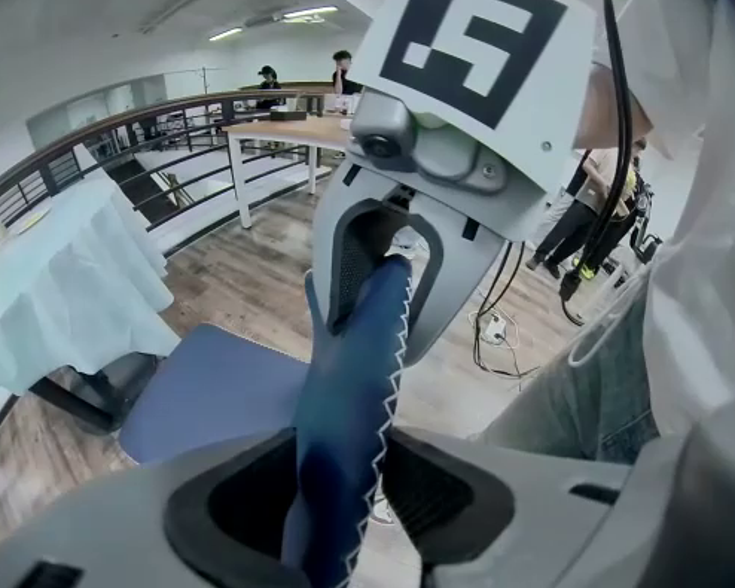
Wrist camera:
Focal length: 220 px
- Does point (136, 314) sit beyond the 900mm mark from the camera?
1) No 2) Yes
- 1
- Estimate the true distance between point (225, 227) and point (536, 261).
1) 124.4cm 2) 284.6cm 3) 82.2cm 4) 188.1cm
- 2
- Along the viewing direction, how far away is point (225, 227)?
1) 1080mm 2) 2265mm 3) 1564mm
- 3
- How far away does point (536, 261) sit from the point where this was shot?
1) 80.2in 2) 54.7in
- 1
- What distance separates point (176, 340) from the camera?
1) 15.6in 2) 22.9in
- 2
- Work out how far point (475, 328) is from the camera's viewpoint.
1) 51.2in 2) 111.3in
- 1
